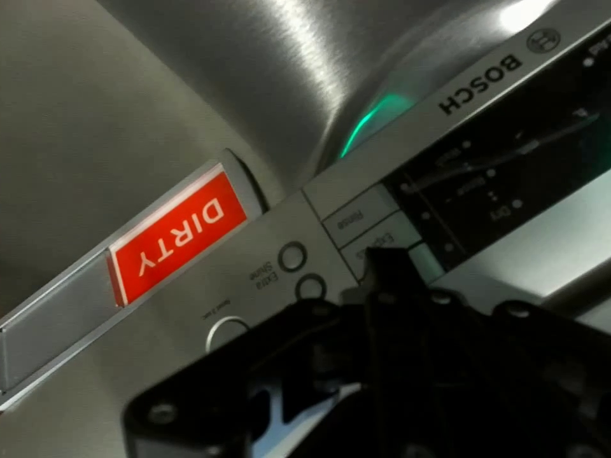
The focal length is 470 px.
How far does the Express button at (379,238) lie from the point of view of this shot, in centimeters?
About 18.2 centimeters
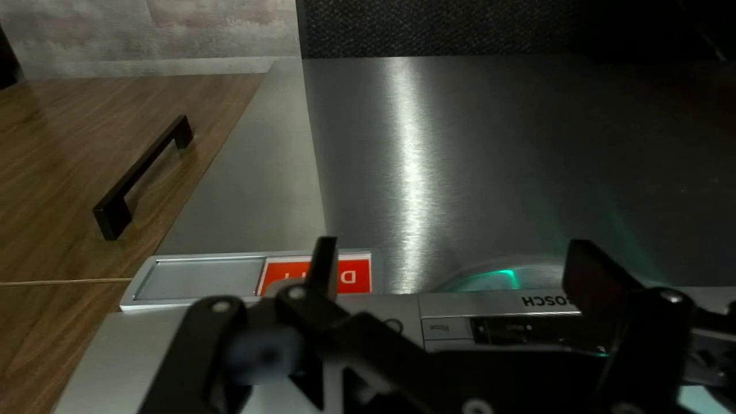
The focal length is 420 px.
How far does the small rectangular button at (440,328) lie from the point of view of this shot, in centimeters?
About 25.2 centimeters
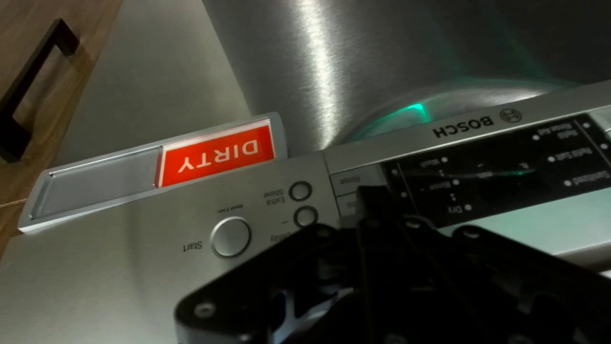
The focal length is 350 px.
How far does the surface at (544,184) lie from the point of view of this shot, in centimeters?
About 17.9 centimeters
